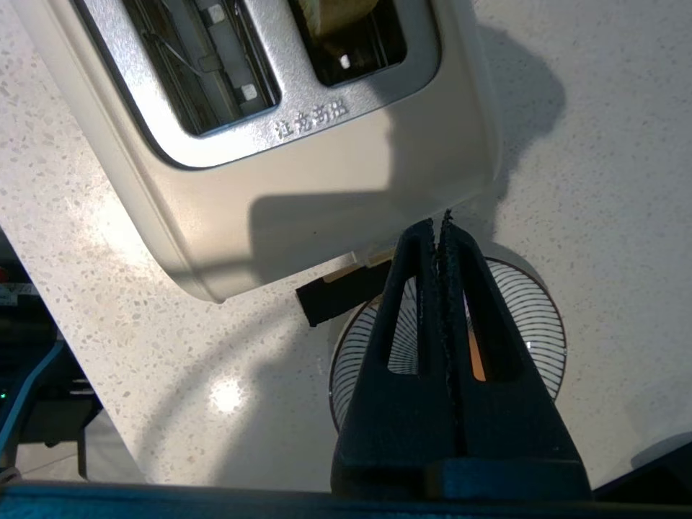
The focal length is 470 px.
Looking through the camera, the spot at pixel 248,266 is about 6 in away.
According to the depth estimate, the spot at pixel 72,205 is 11 in from the camera.
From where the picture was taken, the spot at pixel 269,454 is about 14 in away.
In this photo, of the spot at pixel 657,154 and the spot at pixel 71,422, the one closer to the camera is the spot at pixel 657,154.
